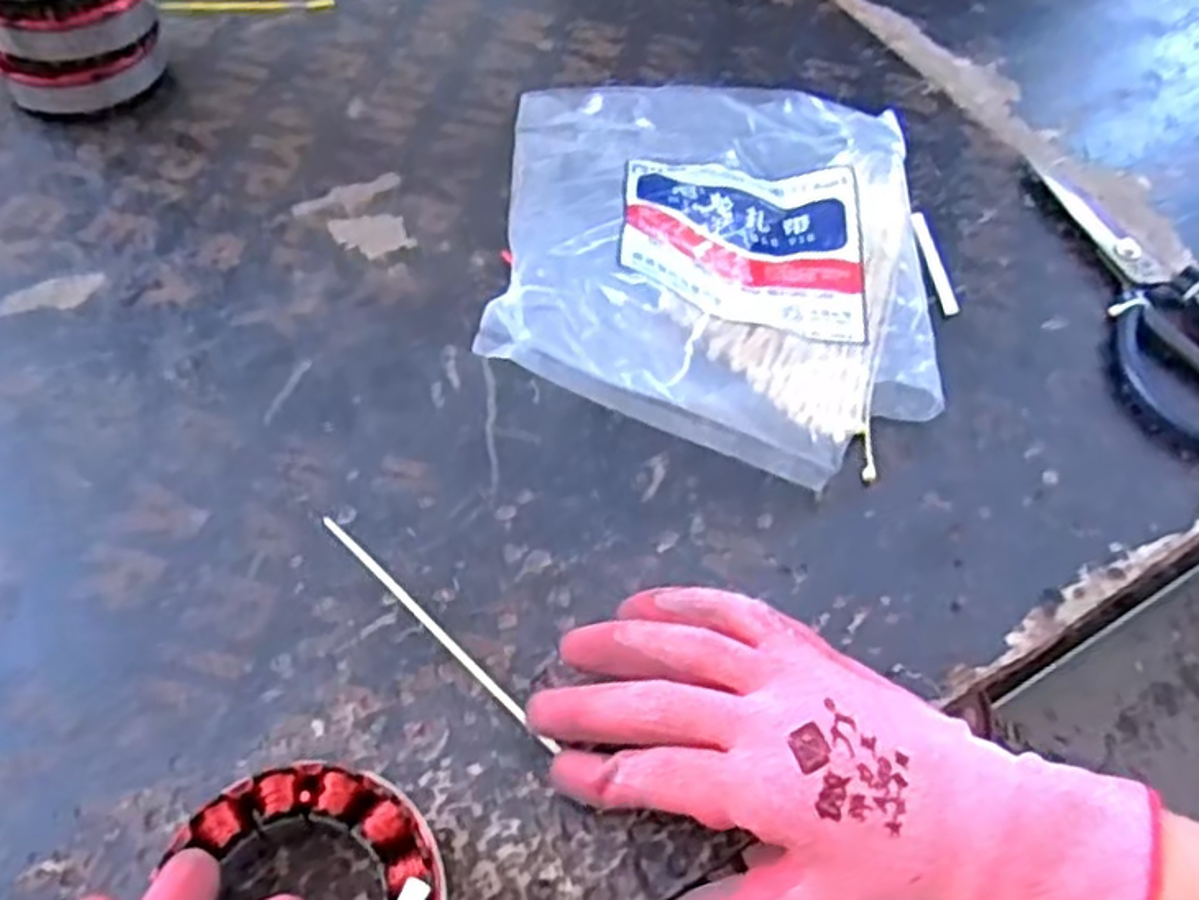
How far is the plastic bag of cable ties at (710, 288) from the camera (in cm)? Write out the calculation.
Endpoints: (473, 341), (935, 341)
Actual size ≈ 21.4 cm
Size in the image = 935 - 473 = 462 px
Focal length ≈ 980 px
Depth = focal length × actual size / size in the image = 980 × 21.4 / 462 = 45.4 cm
